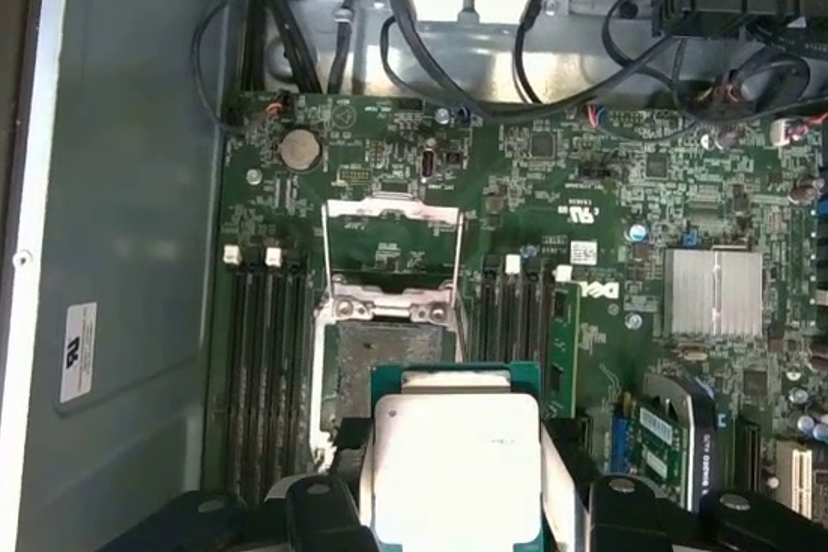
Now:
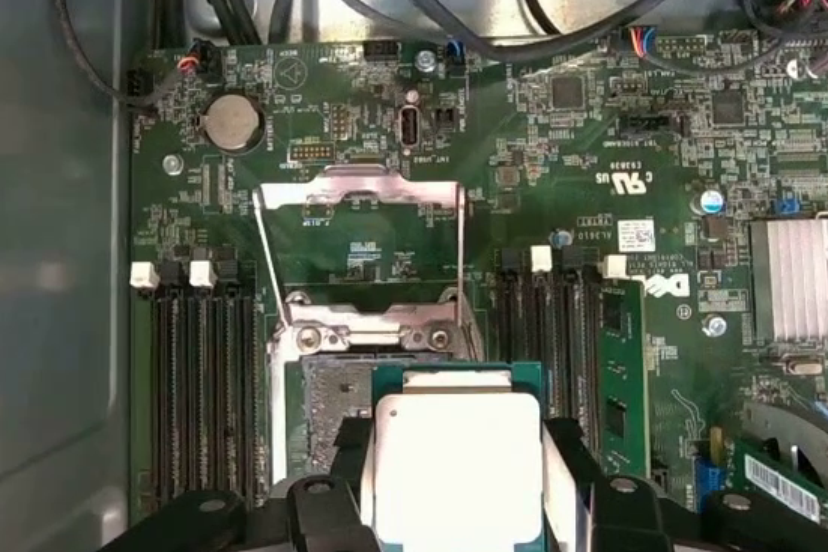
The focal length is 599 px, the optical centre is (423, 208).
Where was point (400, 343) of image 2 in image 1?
[409, 316]
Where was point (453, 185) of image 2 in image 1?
[456, 210]
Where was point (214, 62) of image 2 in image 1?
[290, 106]
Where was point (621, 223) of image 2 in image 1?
[573, 243]
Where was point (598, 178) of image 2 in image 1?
[560, 209]
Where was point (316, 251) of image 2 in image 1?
[353, 247]
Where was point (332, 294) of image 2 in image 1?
[363, 278]
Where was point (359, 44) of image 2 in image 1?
[395, 99]
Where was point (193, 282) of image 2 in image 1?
[267, 262]
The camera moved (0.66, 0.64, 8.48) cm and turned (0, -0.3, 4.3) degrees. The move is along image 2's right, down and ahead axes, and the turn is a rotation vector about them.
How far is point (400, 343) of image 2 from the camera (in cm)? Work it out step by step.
In image 1: (409, 316)
Lens distortion: small
Corrected for the turn = (409, 316) rotated by (0, 0.3, -4.3) degrees = (420, 317)
Parallax in y = 317 - 343 = -26 px
Pixels from centre = 317 - 208 = 109 px
Depth = (focal length * move down - pixels from centre * move ahead) / parallax = (599 * 0.64 - 109 * 8.48) / (-26) = (383.36 - 924.32) / (-26) = -540.96 / (-26) = 20.8 cm
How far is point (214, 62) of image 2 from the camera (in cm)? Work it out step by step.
In image 1: (290, 106)
Lens distortion: small
Corrected for the turn = (290, 106) rotated by (0, 0.3, -4.3) degrees = (286, 116)
Parallax in x = 286 - 214 = 72 px
Pixels from centre = 286 - 423 = -137 px
Depth = (focal length * move right - pixels from centre * move ahead) / parallax = (599 * 0.66 - (-137) * 8.48) / 72 = (395.34 - (-1161.76)) / 72 = 1557.1 / 72 = 21.6 cm
